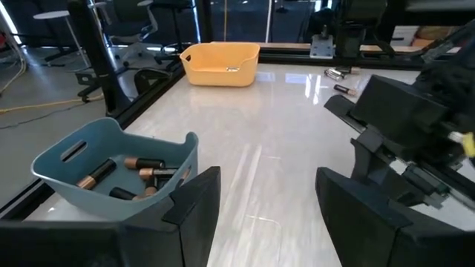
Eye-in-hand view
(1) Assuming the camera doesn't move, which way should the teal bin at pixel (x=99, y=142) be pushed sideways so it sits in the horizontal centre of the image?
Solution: Right.
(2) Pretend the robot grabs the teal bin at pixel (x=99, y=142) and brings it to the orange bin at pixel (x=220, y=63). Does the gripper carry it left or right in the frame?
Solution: Right.
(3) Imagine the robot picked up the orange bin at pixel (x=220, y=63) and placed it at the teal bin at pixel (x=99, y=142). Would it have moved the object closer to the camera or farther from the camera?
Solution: Closer.
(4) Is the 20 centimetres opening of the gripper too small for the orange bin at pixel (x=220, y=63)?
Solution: No.
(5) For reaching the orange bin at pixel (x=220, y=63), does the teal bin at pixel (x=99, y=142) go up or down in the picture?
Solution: Up.
